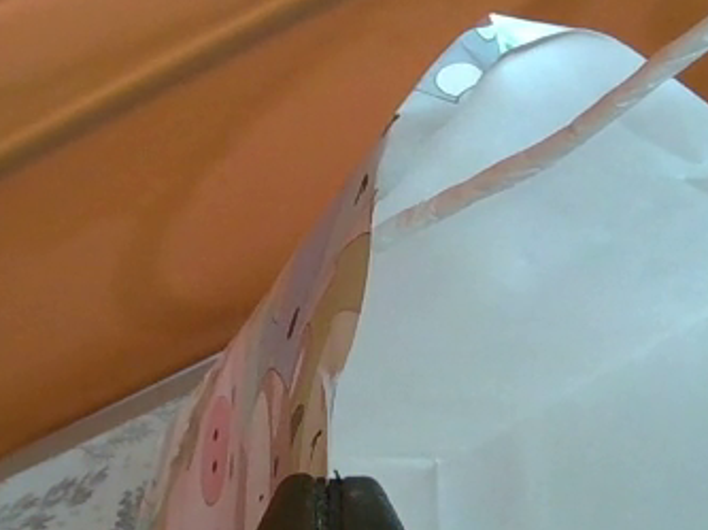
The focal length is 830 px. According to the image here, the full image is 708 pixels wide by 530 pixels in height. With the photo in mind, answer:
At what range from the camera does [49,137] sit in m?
0.463

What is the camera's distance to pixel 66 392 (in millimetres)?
573

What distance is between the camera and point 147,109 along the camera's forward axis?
47.1cm

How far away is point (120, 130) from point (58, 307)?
13.3cm

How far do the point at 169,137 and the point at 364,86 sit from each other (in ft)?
0.398

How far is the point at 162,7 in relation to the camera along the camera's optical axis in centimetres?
44.0

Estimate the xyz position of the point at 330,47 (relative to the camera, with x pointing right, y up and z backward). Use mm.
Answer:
(-14, 127, -481)

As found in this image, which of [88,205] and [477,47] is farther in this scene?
[88,205]

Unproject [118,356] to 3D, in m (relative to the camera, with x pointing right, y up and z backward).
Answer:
(-0.163, -0.063, -0.567)

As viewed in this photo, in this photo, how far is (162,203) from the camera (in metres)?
0.508

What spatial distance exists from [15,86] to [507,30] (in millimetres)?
366

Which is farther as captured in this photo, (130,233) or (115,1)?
(130,233)

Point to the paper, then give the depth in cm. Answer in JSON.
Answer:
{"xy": [630, 403], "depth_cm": 23.1}

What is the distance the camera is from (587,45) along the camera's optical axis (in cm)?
15.1

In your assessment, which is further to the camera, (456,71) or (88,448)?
(88,448)

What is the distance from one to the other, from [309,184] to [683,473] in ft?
1.111

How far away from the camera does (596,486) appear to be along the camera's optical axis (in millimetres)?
230

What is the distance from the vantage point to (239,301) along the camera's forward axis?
0.565 metres
